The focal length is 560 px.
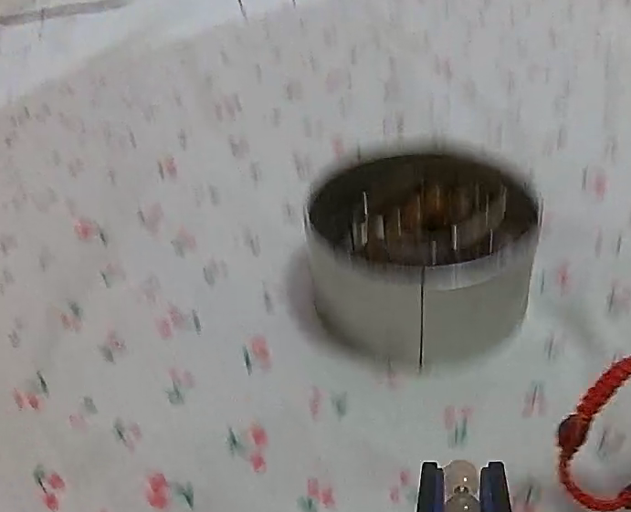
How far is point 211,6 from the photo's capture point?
534 millimetres

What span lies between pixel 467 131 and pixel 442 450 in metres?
0.206

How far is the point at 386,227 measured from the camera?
24.9 cm

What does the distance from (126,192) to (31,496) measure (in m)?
0.177

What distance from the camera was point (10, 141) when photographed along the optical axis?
40.4cm

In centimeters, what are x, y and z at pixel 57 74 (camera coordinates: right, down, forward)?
(-24.8, -17.3, 47.2)

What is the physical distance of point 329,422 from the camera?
204 millimetres

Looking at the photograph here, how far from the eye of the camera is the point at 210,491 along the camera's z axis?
0.191 meters

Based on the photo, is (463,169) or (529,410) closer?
(529,410)

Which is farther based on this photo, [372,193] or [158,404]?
[372,193]

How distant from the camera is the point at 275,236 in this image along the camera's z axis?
11.15 inches

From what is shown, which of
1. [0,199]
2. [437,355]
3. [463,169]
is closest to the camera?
[437,355]

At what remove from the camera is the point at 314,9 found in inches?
18.62

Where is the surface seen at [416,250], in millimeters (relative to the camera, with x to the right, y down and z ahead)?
(41, -2, 225)

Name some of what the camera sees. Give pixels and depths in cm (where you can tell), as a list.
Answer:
- round metal tin [424, 265]
- red bracelet [594, 420]
- cherry-print bedsheet [46, 475]: 20.4 cm

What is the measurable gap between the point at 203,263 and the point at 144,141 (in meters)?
0.128

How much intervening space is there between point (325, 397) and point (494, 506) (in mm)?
123

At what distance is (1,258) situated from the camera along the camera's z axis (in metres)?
0.287
